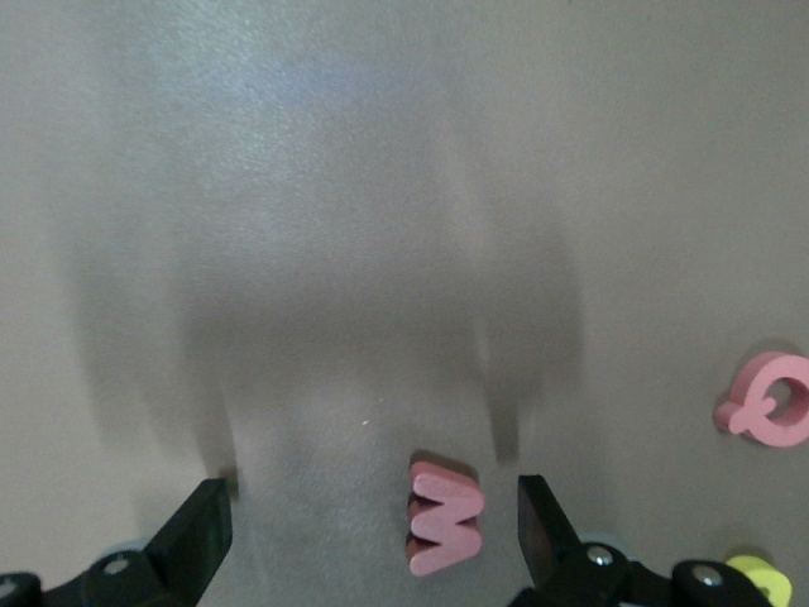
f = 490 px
Align with the red zigzag letter at 448,538: left or right? Right
Tell me the distance from the viewpoint to the red zigzag letter at 448,538. 6.2 inches
